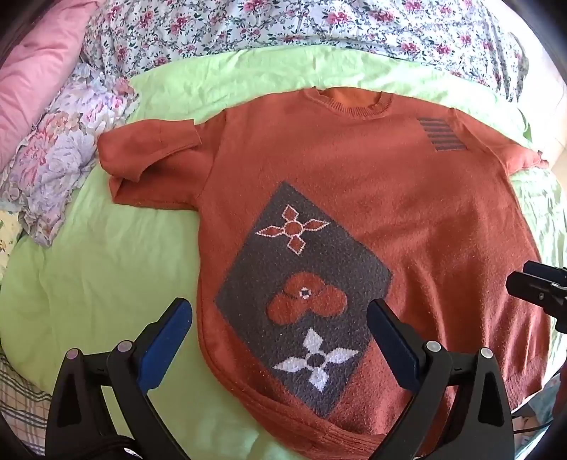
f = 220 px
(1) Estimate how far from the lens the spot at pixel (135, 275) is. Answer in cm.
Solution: 22.6 centimeters
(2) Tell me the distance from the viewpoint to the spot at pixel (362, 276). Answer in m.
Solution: 0.199 meters
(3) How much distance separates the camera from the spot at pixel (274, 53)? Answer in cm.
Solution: 33.5 centimeters
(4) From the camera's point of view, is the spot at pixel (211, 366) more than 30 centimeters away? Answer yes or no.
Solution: No
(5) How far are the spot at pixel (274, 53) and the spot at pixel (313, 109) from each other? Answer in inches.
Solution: 7.7 inches
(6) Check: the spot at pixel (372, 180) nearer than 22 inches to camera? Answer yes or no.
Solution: Yes
